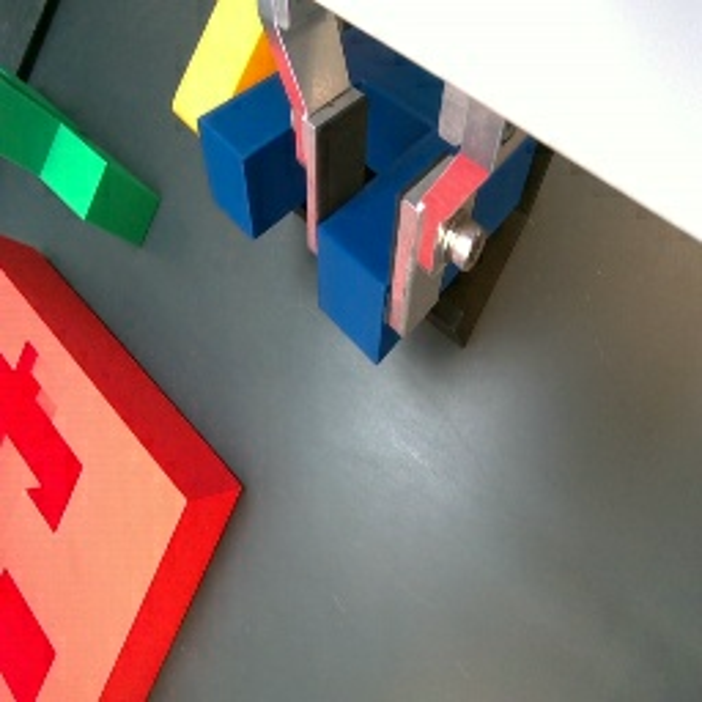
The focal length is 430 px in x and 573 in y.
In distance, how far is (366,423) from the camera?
23.5 cm

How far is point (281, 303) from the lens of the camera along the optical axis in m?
0.259

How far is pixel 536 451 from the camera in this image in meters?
0.206

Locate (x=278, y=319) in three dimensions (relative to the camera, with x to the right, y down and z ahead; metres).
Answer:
(-0.039, -0.016, 0.259)

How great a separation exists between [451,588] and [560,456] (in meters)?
0.072

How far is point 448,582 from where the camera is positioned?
21.4 centimetres

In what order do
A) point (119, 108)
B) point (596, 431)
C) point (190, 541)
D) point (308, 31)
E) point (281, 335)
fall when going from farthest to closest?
point (119, 108) → point (281, 335) → point (190, 541) → point (596, 431) → point (308, 31)

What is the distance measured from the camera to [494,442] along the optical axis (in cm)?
21.2

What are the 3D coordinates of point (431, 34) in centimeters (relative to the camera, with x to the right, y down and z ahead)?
(1.6, -4.3, 7.6)

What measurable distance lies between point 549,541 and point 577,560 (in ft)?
0.042

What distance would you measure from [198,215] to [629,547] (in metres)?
0.278

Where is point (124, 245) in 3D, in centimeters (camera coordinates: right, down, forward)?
(-15.6, -5.8, 30.5)

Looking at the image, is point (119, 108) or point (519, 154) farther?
point (119, 108)

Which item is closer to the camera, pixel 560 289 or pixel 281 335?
pixel 560 289

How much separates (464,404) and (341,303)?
9.1 centimetres

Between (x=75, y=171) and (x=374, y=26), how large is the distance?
253mm

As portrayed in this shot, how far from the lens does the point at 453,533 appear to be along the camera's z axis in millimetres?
215

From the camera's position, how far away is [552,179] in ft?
0.701

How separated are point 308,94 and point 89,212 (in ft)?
0.633

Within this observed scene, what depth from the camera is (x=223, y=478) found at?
246mm

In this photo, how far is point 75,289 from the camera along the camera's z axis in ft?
1.042

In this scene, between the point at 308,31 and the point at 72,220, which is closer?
the point at 308,31

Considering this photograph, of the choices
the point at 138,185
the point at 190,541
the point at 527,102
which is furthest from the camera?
the point at 138,185
